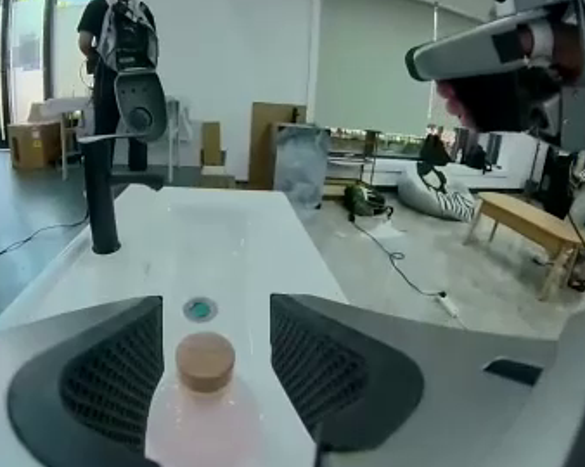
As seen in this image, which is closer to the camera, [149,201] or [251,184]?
[149,201]

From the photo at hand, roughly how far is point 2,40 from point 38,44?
665 mm

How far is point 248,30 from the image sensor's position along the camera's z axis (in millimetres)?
2120

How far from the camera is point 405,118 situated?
3180 millimetres

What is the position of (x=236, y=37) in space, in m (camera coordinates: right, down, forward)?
(-0.487, -1.985, 2.121)

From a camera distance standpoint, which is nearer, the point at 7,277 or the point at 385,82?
the point at 7,277

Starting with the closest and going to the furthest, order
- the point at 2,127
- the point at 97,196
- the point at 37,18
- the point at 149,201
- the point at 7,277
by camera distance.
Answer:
1. the point at 97,196
2. the point at 149,201
3. the point at 7,277
4. the point at 37,18
5. the point at 2,127

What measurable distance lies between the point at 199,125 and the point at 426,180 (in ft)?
8.958

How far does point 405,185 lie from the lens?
303.8 centimetres

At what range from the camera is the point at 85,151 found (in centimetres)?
26.1

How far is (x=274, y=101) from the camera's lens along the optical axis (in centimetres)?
257.0

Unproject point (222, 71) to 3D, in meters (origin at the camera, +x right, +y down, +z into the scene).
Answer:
(-0.664, -1.652, 2.256)

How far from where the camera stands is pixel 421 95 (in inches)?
122.52

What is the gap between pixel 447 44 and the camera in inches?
5.57

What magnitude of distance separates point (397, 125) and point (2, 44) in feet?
17.928

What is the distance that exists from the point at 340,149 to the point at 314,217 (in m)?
1.118

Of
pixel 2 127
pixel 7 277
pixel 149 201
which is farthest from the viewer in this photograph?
pixel 2 127

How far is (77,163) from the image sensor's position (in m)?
2.073

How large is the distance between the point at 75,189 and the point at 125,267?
1947mm

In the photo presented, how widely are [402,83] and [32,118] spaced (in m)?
4.484

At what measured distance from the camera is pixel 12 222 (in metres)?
1.022

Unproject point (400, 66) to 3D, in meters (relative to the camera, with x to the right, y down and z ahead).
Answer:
(1.464, -1.973, 2.840)

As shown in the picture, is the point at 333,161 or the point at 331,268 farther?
the point at 333,161
